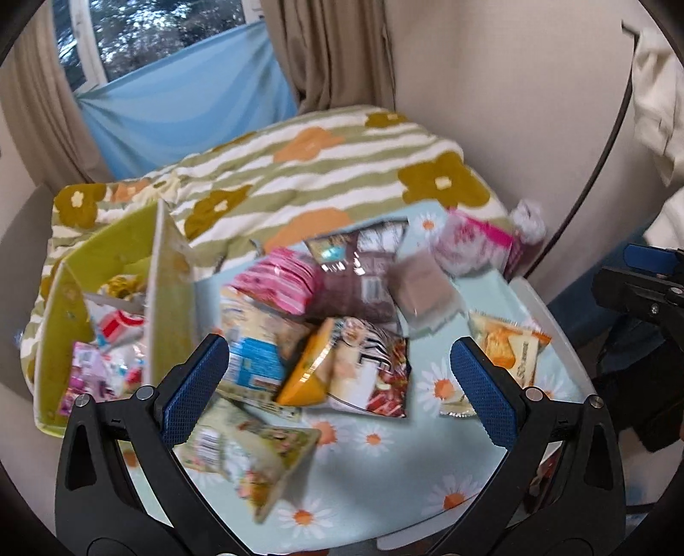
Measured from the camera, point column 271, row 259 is 29.5 cm away.
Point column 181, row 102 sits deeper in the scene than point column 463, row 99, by 17.2 cm.
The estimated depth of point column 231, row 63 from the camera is 99.6 cm.
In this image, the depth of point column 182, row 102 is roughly 104.2 cm.
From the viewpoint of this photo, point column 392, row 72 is 114.5 cm away.
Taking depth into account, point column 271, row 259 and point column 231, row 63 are 137.6 cm apart.
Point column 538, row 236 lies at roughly 70.8 cm from the camera.
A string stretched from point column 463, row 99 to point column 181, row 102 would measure 142.5 cm.
